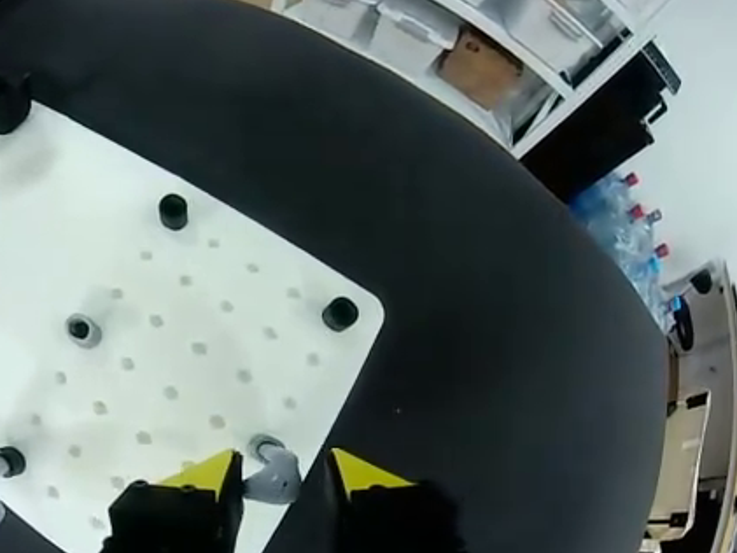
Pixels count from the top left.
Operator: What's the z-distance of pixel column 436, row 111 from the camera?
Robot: 10.2 inches
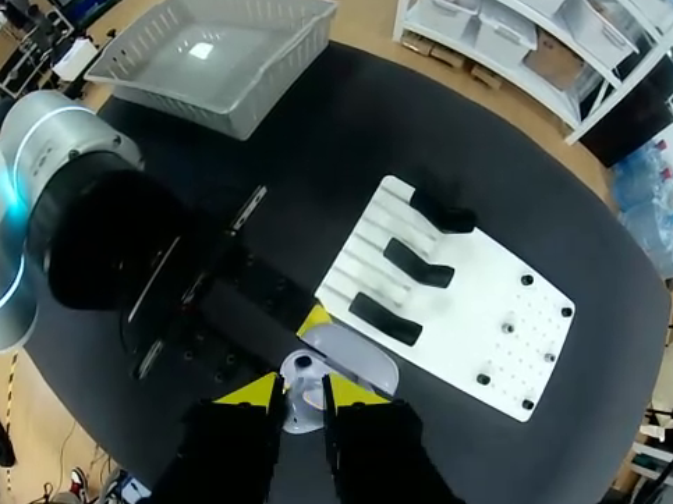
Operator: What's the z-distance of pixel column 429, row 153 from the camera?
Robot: 12.8 inches
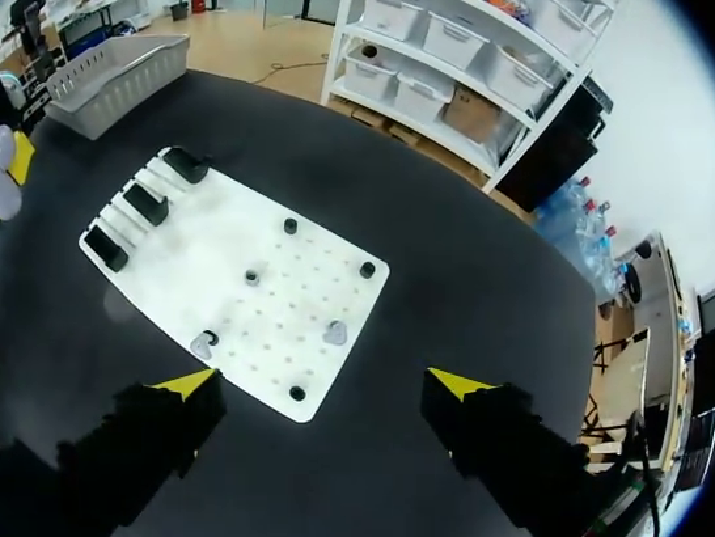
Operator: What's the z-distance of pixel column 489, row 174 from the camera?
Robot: 57.0 inches
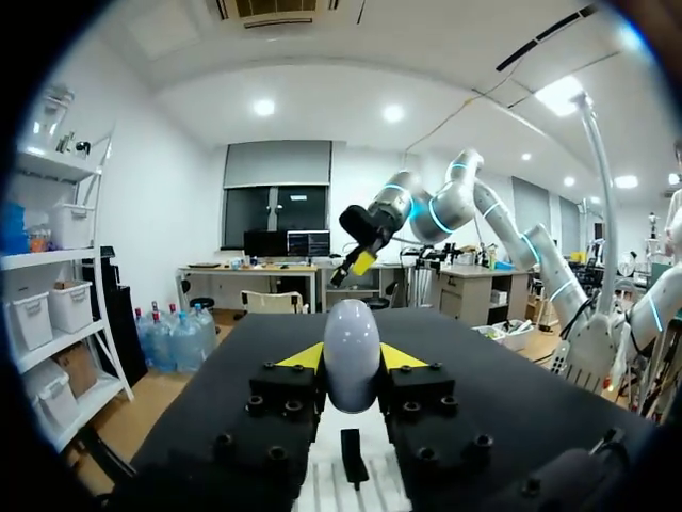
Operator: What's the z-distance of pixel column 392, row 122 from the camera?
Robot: 90.4 inches
